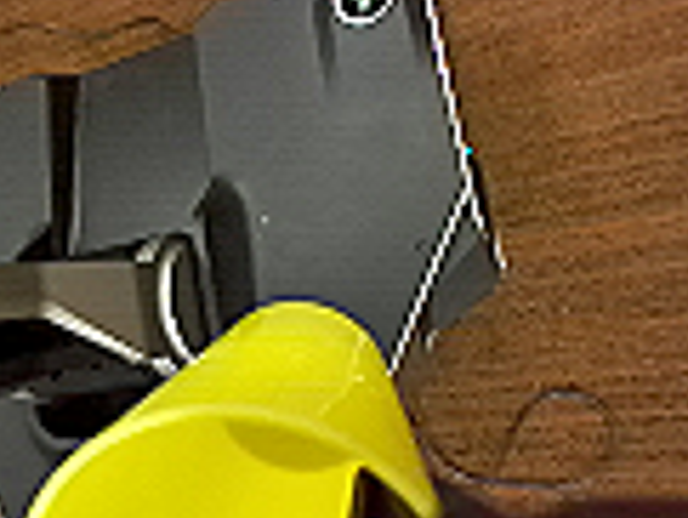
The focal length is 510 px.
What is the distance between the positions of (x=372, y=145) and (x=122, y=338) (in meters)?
0.26

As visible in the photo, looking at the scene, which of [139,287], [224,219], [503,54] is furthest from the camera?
[503,54]

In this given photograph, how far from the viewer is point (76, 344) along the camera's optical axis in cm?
34.1

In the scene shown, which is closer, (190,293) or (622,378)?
(190,293)

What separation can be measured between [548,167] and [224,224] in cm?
38.8

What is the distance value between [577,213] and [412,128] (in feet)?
0.95

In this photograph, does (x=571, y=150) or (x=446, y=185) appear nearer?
(x=446, y=185)

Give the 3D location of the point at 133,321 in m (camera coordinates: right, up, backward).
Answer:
(-0.154, -0.046, -0.369)

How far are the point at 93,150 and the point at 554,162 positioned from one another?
534mm

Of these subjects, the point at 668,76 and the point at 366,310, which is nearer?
the point at 366,310

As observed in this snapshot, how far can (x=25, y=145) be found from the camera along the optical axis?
55.6 centimetres

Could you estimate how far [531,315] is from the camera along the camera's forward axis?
620mm

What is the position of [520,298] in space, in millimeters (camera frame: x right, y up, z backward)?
(206, -47, -613)

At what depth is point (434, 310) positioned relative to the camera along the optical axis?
1.555 ft

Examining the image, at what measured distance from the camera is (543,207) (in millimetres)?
623

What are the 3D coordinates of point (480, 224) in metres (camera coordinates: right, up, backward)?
(0.112, 0.028, -0.431)

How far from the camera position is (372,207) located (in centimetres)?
43.9

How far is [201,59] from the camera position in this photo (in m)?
0.50

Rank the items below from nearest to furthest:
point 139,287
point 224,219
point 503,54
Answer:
point 139,287, point 224,219, point 503,54

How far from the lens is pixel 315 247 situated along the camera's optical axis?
0.45 metres

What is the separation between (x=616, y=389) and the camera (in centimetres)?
63.6

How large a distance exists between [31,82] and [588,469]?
31.73 inches
